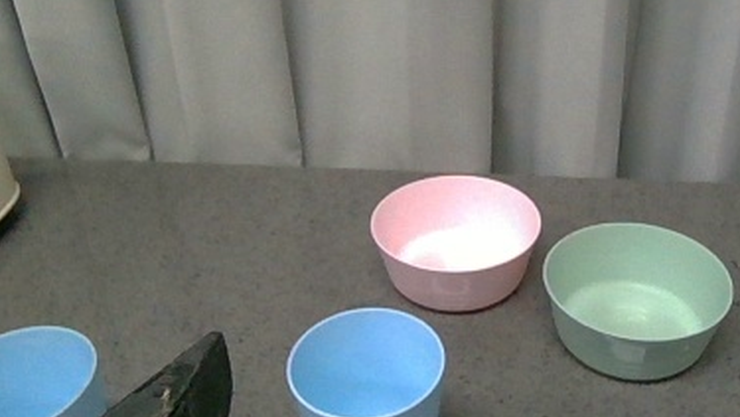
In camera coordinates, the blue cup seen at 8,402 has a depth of 39.3 cm.
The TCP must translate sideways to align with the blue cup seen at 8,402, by 24.3 cm to the left.
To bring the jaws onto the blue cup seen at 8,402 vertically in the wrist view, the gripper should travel 22.5 cm down.
